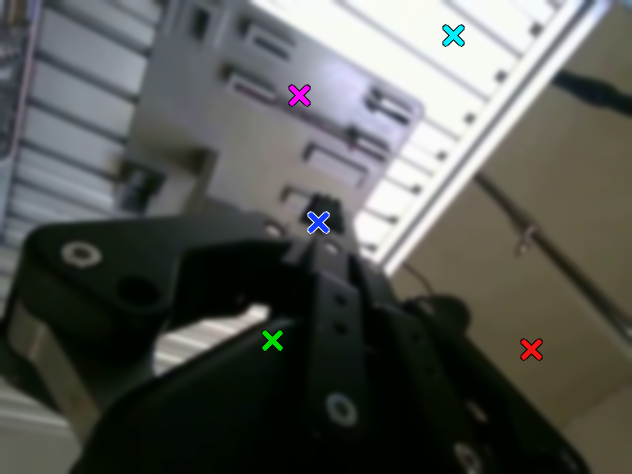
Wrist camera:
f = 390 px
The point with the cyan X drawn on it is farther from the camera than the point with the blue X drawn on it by 16.3 cm.
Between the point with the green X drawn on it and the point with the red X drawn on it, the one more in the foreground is the point with the green X drawn on it.
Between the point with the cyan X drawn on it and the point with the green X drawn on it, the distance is 31.3 cm.
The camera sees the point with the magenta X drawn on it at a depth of 31.7 cm.
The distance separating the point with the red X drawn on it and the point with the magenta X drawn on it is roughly 200.0 cm.
